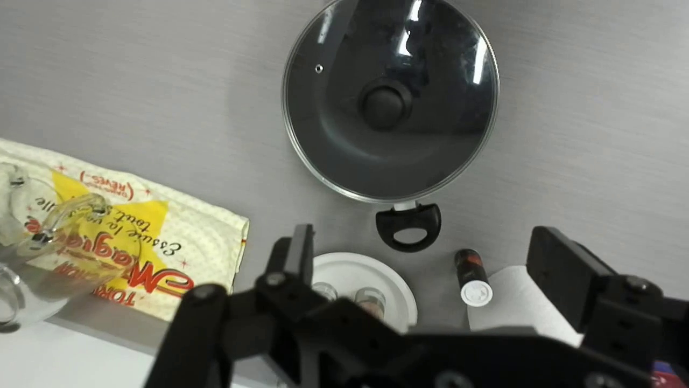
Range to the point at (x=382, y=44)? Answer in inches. about 18.1 inches
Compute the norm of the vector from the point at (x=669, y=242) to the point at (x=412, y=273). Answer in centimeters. about 36.9 centimeters
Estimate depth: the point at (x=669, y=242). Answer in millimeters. about 564 millimeters
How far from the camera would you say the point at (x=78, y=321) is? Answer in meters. about 0.692 meters
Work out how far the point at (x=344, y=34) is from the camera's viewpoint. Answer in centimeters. about 45.8 centimeters
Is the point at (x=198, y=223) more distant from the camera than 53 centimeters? yes
